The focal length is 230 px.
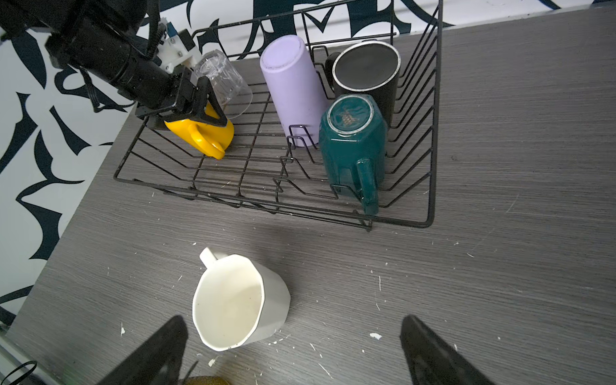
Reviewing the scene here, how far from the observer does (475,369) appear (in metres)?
0.07

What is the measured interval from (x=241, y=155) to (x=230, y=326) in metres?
0.29

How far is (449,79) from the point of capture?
394 mm

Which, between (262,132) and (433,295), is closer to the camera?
(433,295)

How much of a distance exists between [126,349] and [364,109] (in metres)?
0.49

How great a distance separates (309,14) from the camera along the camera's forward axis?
0.49 metres

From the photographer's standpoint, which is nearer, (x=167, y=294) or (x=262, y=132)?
(x=167, y=294)

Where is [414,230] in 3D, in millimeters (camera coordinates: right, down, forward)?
(142, 48, 308)

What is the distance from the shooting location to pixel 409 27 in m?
0.48

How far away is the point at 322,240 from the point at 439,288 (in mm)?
154

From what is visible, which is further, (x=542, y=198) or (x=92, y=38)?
(x=542, y=198)

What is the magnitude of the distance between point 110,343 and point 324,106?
503 mm

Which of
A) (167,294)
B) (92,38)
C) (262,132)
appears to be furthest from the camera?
(262,132)

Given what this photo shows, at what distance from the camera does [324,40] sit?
530 mm

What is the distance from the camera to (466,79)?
1.262 ft

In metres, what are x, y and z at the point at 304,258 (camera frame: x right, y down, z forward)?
(-0.006, 0.091, 0.331)

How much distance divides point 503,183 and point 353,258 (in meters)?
0.21

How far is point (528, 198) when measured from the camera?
0.952 ft

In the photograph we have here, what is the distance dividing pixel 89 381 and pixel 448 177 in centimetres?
62.9

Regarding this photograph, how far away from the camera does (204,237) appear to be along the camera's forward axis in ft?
1.29

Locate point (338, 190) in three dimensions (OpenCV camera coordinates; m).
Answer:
(0.040, -0.002, 0.314)

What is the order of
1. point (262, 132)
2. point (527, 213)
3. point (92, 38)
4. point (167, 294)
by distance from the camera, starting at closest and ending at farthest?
point (92, 38) → point (527, 213) → point (167, 294) → point (262, 132)

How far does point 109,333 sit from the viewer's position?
0.37m
